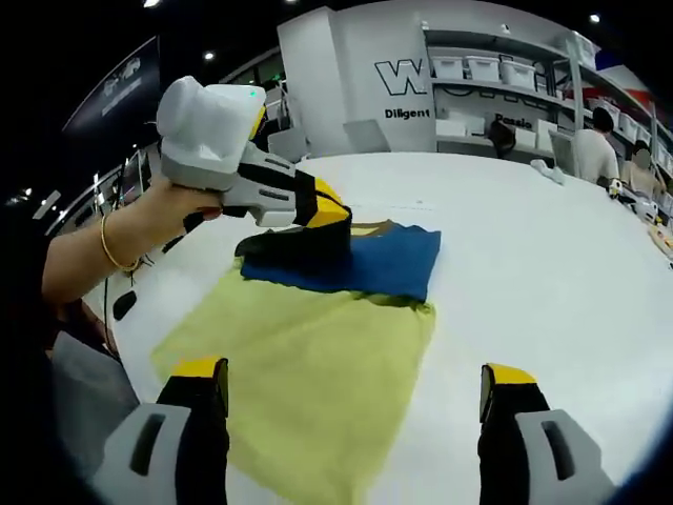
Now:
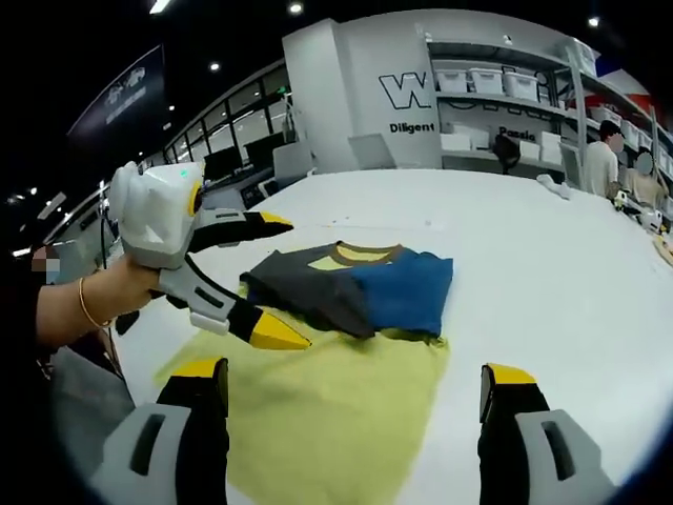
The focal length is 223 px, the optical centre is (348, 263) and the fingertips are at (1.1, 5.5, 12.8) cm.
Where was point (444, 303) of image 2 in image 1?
[430, 272]
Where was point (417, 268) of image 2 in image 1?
[405, 241]
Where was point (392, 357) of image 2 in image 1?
[379, 321]
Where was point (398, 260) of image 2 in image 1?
[386, 234]
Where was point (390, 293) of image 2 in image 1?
[378, 262]
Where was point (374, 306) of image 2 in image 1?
[363, 274]
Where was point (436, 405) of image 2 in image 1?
[422, 368]
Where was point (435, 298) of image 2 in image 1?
[422, 267]
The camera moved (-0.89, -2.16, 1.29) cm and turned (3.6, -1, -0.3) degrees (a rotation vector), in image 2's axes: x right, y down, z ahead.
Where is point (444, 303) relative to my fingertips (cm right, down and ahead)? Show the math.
In image 1: (430, 272)
Lens distortion: too large to triangulate
Depth by eye ~ 25.2 cm
Right of the camera ~ 11.7 cm
Down from the camera ~ 4.9 cm
From the fingertips = (right, down, depth) - fingertips = (11.7, 4.9, 25.2) - (1.1, 5.5, 12.8) = (10.6, -0.6, 12.4) cm
Would the fingertips close on that exact spot? no
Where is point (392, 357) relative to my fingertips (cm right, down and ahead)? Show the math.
In image 1: (379, 321)
Lens distortion: too large to triangulate
Depth by eye ~ 22.2 cm
Right of the camera ~ 4.8 cm
Down from the camera ~ 10.1 cm
From the fingertips = (right, down, depth) - fingertips = (4.8, 10.1, 22.2) - (1.1, 5.5, 12.8) = (3.7, 4.6, 9.4) cm
Would the fingertips close on that exact spot? no
